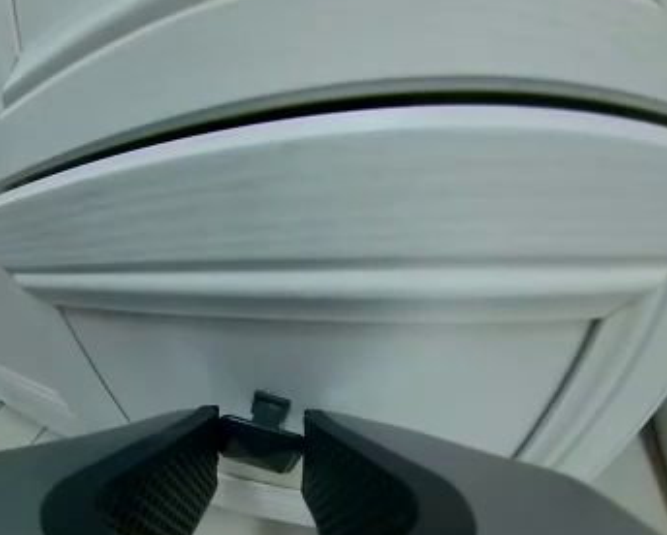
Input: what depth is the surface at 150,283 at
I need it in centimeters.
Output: About 10.0 cm.
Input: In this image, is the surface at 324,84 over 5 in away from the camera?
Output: No.
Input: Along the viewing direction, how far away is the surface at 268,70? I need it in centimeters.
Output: About 6.8 cm.
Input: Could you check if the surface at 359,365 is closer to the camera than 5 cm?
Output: No.
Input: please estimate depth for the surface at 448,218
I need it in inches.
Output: About 3.2 in.
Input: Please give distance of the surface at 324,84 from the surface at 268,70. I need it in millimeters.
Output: About 15 mm.
